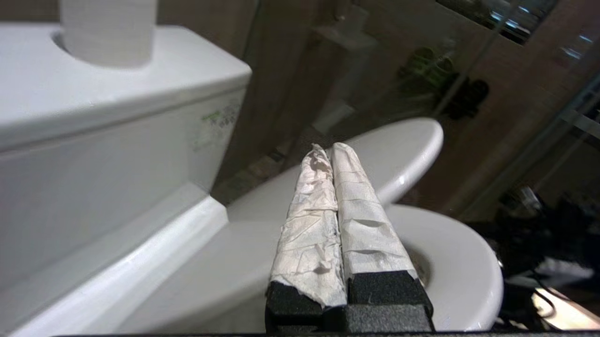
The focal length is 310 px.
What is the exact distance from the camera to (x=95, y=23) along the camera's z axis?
0.321 meters

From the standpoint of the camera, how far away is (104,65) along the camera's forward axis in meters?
0.342
